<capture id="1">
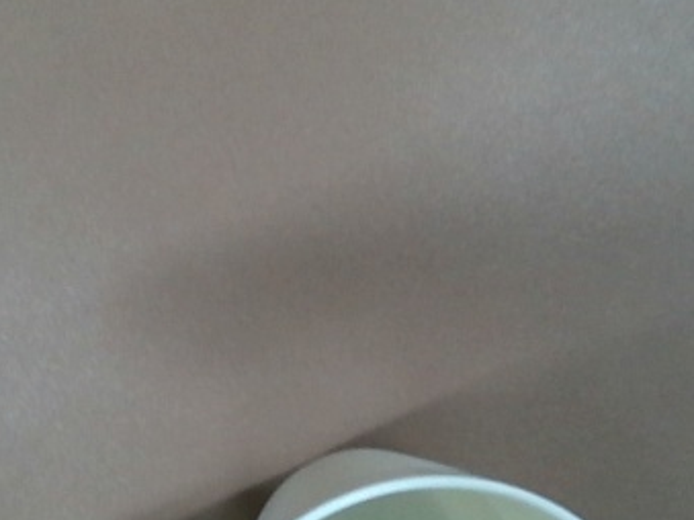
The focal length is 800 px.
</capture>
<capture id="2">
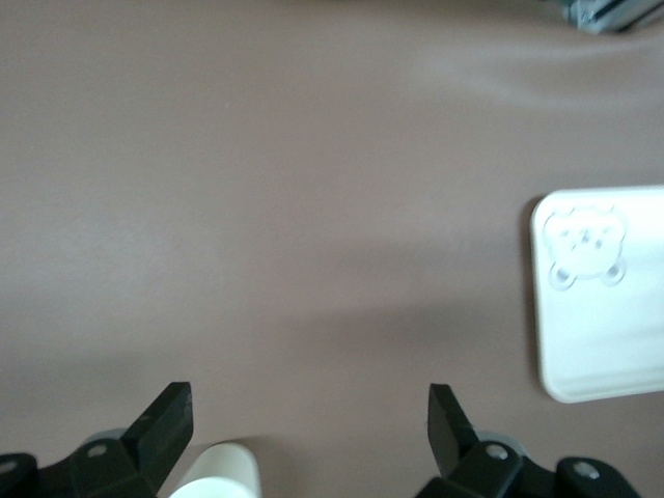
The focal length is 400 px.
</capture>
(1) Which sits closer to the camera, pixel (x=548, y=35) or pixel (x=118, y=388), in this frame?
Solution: Pixel (x=118, y=388).
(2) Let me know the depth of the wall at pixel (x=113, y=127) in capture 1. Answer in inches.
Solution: That's 8.0 inches.
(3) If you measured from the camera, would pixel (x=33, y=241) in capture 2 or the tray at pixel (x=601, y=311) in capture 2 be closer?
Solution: Pixel (x=33, y=241) in capture 2 is closest.
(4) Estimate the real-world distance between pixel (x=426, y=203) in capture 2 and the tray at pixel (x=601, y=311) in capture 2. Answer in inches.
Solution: Best guess: 9.1 inches.
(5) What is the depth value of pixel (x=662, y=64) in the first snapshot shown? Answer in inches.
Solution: It's about 8.9 inches away.
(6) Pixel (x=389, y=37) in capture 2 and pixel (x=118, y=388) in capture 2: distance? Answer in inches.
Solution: ~16.9 inches
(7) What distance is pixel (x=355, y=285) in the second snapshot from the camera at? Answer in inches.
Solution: 15.7 inches, roughly.
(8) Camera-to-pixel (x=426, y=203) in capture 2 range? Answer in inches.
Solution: Depth: 16.2 inches.
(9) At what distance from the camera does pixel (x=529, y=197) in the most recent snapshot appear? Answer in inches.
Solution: Close to 16.9 inches.
